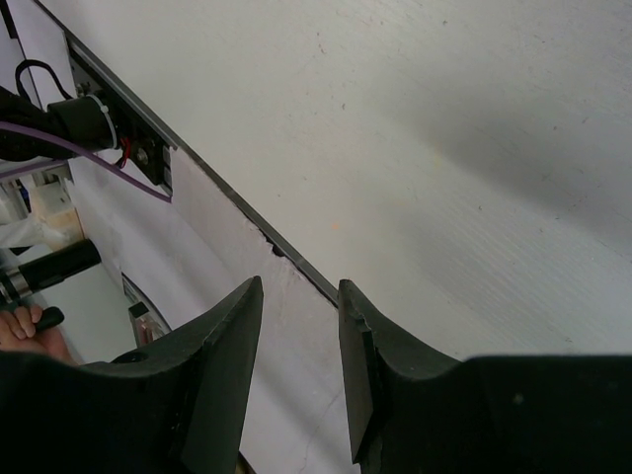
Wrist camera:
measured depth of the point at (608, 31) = 0.13 metres
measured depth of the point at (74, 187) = 0.80 metres
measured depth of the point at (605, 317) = 0.17 metres
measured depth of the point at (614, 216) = 0.15 metres
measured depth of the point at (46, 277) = 0.85 metres
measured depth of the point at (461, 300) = 0.23 metres
